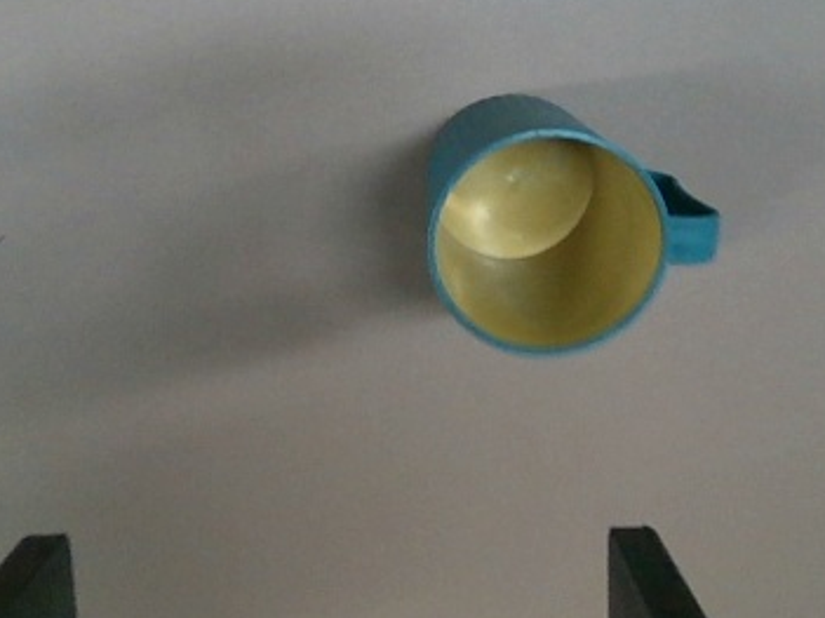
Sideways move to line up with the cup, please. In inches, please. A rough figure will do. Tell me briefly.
About 3in to the right.
